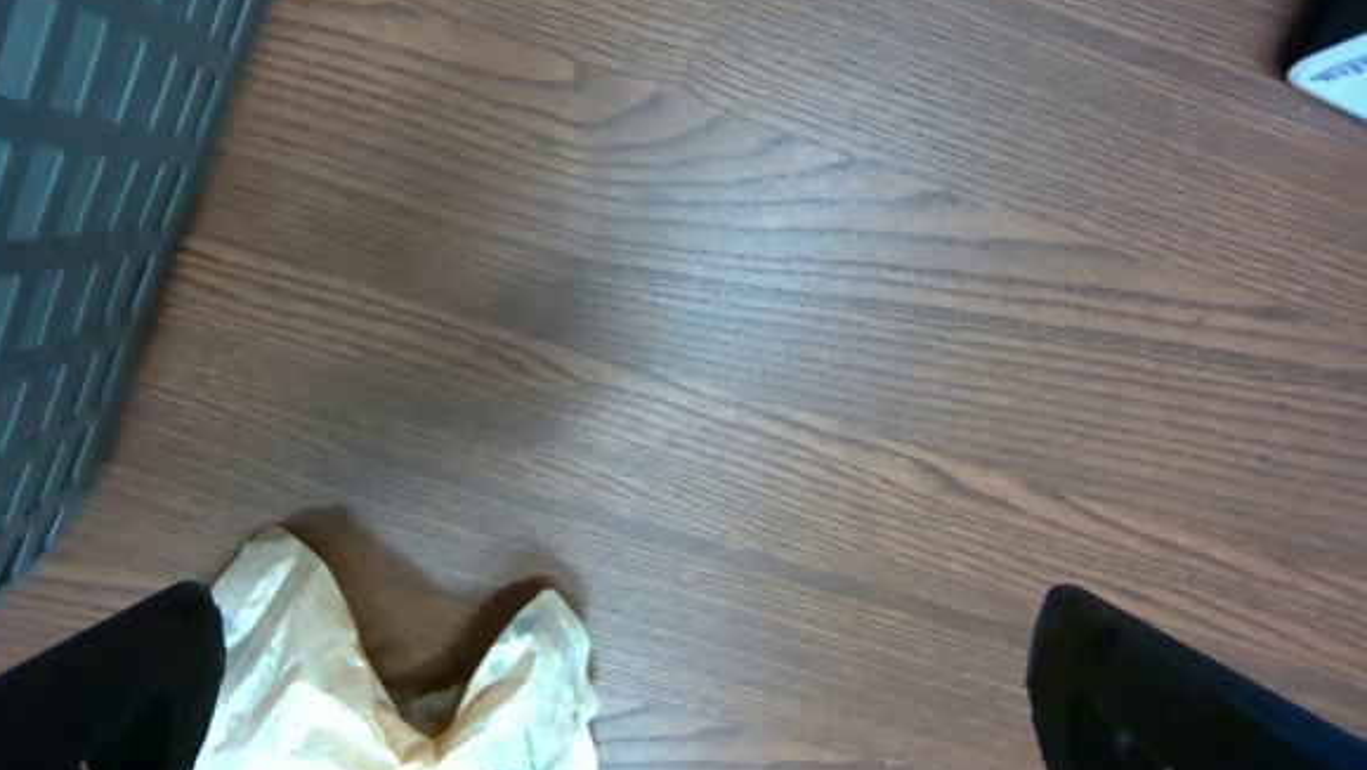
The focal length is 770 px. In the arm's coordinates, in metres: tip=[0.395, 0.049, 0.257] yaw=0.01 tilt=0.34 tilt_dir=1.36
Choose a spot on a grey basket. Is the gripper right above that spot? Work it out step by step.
Grey basket: pixel (53, 38)
Spot straight below the gripper: (571, 358)
Error right in the image ≈ -0.129 m
Error up in the image ≈ 0.096 m
Image right, in the arm's axes = (cos(yaw), sin(yaw)) = (cos(0.01), sin(0.01)) = (1.000, 0.010)
Image up, in the arm's axes = (-sin(yaw), cos(yaw)) = (-0.010, 1.000)
Move = error right · image right + error up · image up = -0.129 · (1.000, 0.010) + 0.096 · (-0.010, 1.000) = (-0.130, 0.095) m
Target = tip + move = (0.395, 0.049) + (-0.130, 0.095) = (0.265, 0.144) m
Distance to move = √((-0.130)² + 0.095²) = 0.161 m
Lined up (within 0.02 m)? 0.161 ≥ 0.02, so no
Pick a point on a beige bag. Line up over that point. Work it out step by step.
Beige bag: pixel (310, 723)
Spot straight below the gripper: (571, 358)
Error right in the image ≈ -0.107 m
Error up in the image ≈ -0.144 m
Image right, in the arm's axes = (cos(yaw), sin(yaw)) = (cos(0.01), sin(0.01)) = (1.000, 0.010)
Image up, in the arm's axes = (-sin(yaw), cos(yaw)) = (-0.010, 1.000)
Move = error right · image right + error up · image up = -0.107 · (1.000, 0.010) + (-0.144) · (-0.010, 1.000) = (-0.106, -0.145) m
Target = tip + move = (0.395, 0.049) + (-0.106, -0.145) = (0.289, -0.096) m
Distance to move = √((-0.106)² + (-0.145)²) = 0.180 m
Lined up before moving (within 0.02 m)? 0.180 ≥ 0.02, so no
